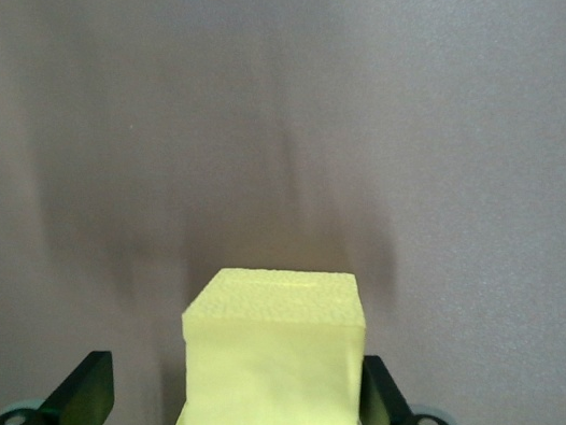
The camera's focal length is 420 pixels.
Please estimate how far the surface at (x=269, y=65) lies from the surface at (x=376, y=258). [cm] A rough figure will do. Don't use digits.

Nine centimetres.

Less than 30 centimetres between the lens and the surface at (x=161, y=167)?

Yes.

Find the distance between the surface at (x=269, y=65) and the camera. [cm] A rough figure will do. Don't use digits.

Eighteen centimetres.

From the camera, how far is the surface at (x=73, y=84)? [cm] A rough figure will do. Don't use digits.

Nineteen centimetres.

